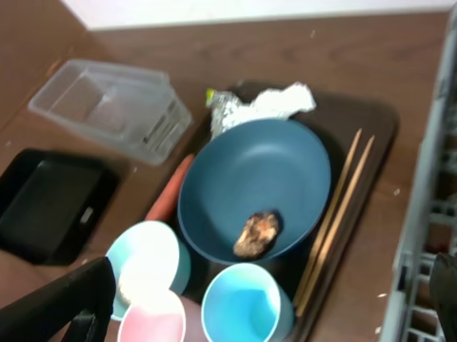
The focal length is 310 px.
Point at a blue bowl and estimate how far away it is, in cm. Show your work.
Location: (259, 172)
Edges: (178, 201), (329, 180)
Span in the image = sqrt((329 - 178)**2 + (201 - 180)**2) = 152 px
Real span ~ 20.1 cm
Depth = focal length * real span / span in the image = 310 * 20.1 / 152 = 41.0 cm
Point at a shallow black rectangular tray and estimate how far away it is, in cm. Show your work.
Location: (39, 210)
Edges: (15, 253), (69, 155)
Span in the image = sqrt((69 - 15)**2 + (253 - 155)**2) = 112 px
Real span ~ 19.5 cm
Depth = focal length * real span / span in the image = 310 * 19.5 / 112 = 54.0 cm
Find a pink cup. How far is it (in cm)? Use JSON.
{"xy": [161, 319], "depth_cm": 32.9}
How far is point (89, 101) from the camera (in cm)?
67.7
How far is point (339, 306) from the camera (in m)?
0.330
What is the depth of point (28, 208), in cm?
58.8
